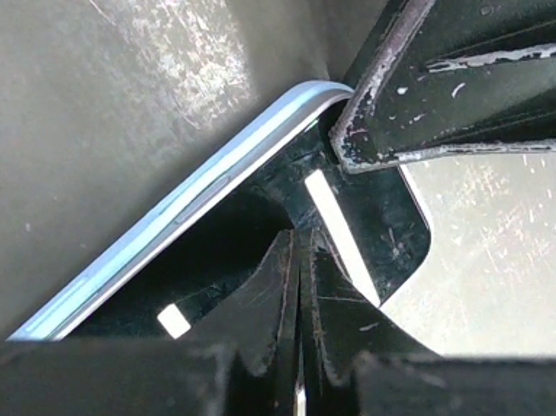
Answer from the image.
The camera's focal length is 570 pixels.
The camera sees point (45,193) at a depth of 13.5cm.
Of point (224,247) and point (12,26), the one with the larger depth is point (224,247).
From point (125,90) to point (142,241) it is 3.8cm.
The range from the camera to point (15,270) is 13.6cm.
